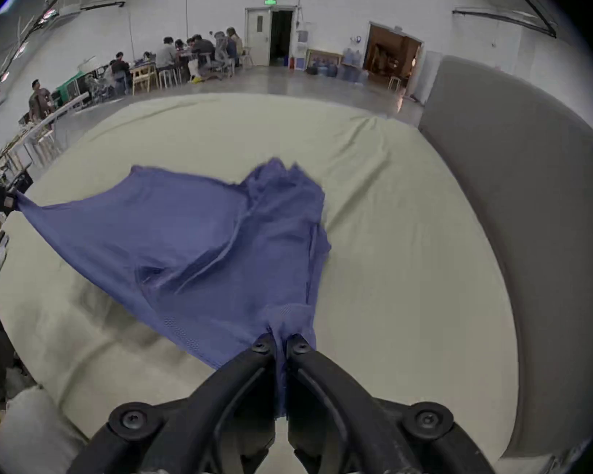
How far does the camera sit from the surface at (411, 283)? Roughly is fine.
~34 centimeters
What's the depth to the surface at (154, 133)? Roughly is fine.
~61 centimeters
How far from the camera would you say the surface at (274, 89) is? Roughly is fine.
~292 centimeters
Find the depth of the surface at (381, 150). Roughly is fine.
~65 centimeters
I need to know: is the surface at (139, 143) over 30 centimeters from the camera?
yes
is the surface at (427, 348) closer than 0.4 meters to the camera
yes
